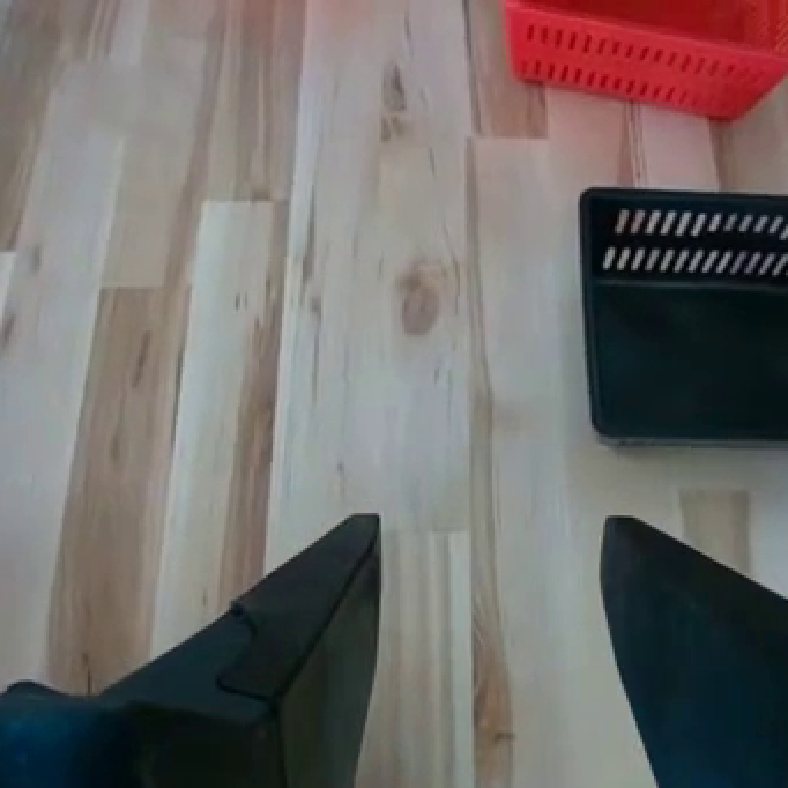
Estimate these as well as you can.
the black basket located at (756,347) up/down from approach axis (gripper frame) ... 3.4 centimeters down
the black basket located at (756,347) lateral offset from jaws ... 14.4 centimeters to the right
